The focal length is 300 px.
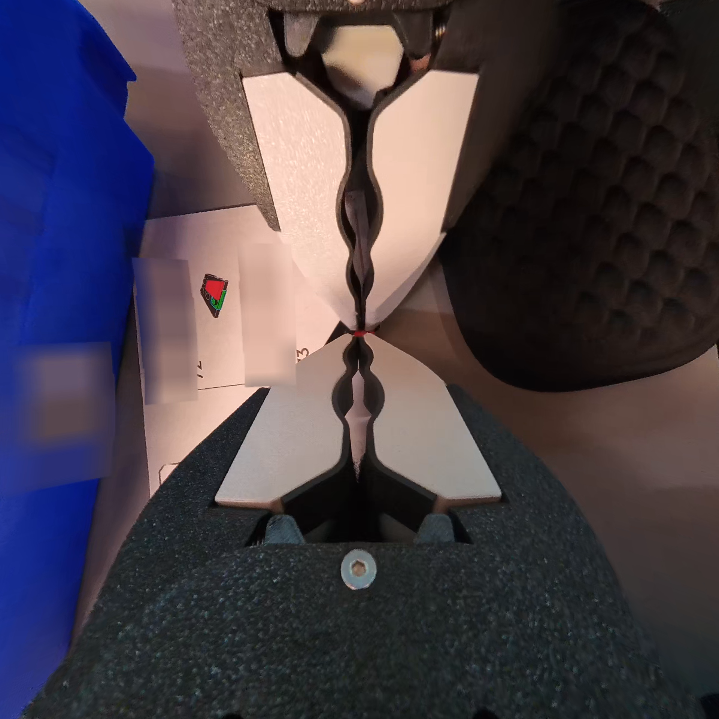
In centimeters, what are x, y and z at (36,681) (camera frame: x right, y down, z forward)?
(-14.4, 14.4, 13.4)

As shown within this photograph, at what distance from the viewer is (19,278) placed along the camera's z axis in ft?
0.33

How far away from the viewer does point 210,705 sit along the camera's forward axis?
0.04 m

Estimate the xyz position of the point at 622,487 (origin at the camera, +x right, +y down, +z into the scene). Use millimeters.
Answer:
(129, 63, 148)

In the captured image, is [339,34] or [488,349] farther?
[488,349]

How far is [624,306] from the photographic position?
13.4 cm

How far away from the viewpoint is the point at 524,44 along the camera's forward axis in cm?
7.4

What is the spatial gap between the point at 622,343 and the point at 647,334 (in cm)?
1.1

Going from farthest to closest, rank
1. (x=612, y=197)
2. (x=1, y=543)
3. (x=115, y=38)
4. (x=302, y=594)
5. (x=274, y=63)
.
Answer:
(x=115, y=38)
(x=612, y=197)
(x=1, y=543)
(x=274, y=63)
(x=302, y=594)

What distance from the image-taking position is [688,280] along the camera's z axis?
0.436 feet

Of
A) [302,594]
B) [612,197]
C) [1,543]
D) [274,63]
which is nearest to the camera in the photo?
[302,594]

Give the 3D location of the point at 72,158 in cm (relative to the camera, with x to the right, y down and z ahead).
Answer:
(-10.8, -7.6, 11.4)

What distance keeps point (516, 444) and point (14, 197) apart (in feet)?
0.55

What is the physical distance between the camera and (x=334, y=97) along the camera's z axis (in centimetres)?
8.7

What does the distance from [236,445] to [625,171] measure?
0.635 feet

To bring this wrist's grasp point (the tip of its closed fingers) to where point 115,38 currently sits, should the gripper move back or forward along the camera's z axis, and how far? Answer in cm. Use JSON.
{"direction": "forward", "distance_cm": 2.3}

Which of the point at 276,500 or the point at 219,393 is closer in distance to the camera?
the point at 276,500

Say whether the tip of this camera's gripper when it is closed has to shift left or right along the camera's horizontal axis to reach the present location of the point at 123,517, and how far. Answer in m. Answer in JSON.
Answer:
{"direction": "left", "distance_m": 0.121}

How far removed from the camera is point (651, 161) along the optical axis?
0.443 ft

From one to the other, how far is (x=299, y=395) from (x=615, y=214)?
15.9cm

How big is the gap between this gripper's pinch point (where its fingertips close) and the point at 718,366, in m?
0.18

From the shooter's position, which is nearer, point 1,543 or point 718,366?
point 1,543

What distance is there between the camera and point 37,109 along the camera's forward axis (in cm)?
9.9

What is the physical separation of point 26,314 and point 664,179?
0.26 meters

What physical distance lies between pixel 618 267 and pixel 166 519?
0.19 m

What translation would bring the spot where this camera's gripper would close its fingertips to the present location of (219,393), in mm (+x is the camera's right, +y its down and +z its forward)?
(-72, 26, 12)

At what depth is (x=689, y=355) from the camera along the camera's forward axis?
0.14m
